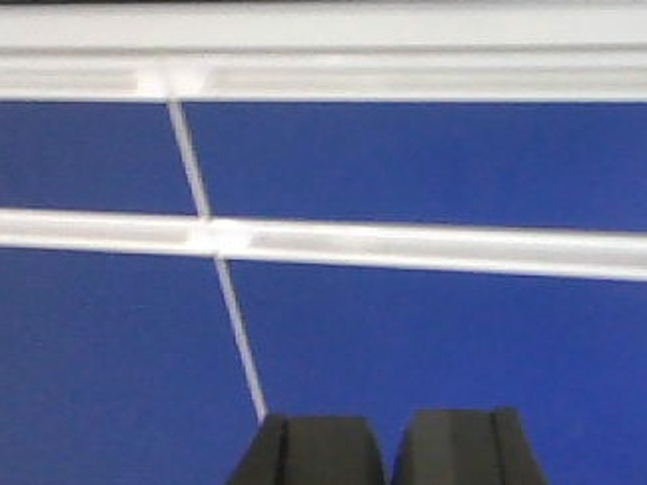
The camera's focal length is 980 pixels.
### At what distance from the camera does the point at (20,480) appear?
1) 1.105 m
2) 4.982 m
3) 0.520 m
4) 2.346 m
1

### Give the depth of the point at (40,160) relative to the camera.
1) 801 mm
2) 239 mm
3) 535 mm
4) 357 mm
1

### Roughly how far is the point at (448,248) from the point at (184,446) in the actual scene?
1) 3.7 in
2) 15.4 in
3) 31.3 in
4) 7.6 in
2

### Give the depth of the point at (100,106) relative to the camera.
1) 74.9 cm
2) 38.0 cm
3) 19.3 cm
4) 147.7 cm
1

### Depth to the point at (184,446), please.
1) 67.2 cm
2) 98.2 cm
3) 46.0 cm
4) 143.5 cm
2

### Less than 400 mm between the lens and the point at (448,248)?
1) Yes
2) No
2

